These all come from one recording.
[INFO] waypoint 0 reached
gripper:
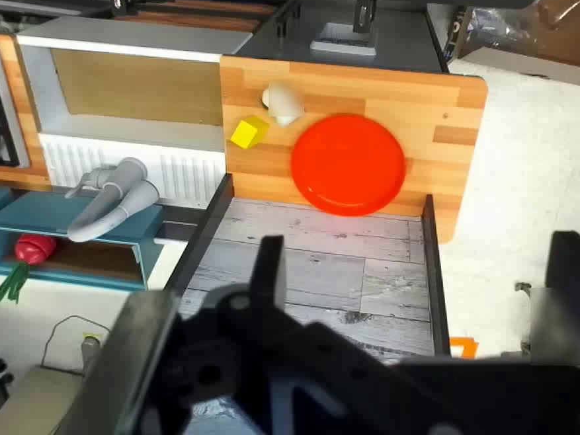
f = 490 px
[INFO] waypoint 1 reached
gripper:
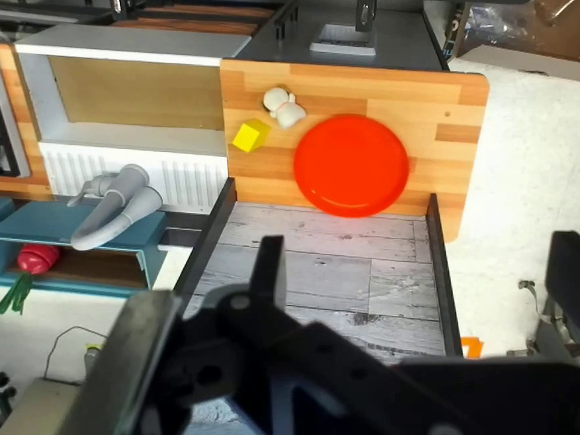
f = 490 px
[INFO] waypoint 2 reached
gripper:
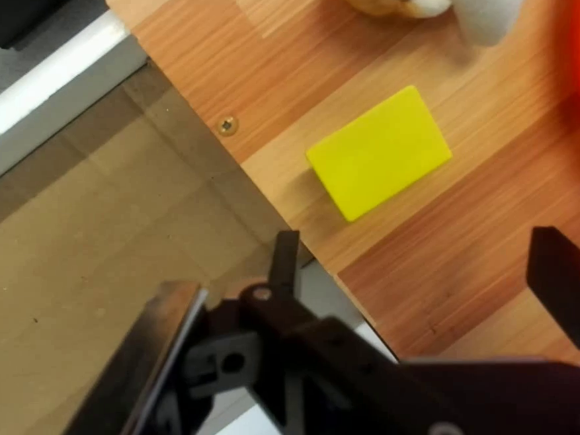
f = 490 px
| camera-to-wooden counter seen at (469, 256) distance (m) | 0.20 |
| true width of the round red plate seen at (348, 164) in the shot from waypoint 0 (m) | 0.18 |
